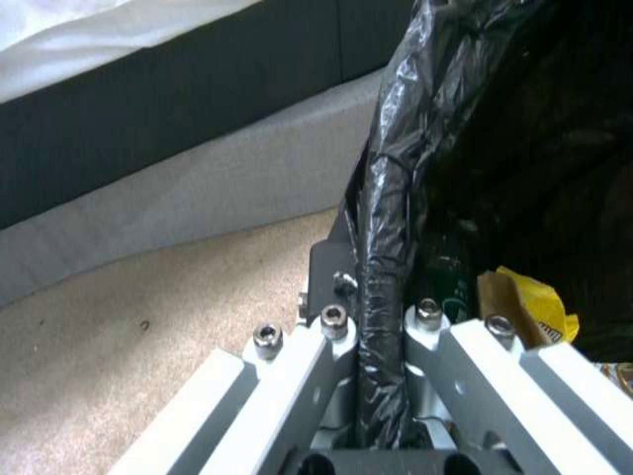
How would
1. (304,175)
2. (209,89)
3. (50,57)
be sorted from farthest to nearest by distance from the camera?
(304,175), (209,89), (50,57)

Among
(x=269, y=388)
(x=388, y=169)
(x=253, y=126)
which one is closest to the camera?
(x=269, y=388)

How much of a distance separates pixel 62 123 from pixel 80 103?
2.9cm

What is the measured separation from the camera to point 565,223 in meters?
0.225

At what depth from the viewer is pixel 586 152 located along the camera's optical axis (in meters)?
0.198

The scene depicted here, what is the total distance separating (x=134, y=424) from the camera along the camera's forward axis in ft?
1.438

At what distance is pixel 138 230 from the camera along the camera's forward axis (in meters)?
0.571

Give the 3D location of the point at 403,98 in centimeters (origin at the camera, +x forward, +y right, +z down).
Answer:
(10.6, 2.9, -3.5)

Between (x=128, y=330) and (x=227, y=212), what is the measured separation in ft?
0.717

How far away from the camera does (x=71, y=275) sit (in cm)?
58.5

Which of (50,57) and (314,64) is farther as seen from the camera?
(314,64)

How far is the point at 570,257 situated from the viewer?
0.762ft

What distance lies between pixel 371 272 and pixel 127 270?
61.5 cm

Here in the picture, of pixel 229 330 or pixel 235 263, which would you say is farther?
pixel 235 263

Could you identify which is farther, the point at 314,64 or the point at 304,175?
the point at 304,175

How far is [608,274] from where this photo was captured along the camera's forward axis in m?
0.222

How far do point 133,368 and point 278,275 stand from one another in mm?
246

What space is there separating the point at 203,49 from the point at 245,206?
22.2 cm

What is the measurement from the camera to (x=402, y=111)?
0.106 m

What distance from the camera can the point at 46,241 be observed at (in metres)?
0.528

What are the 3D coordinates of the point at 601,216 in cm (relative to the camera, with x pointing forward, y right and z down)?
(21.4, 19.1, -1.3)

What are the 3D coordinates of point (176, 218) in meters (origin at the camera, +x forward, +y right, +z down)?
(0.570, -0.249, -0.030)

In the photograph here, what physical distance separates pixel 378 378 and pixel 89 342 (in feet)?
1.908
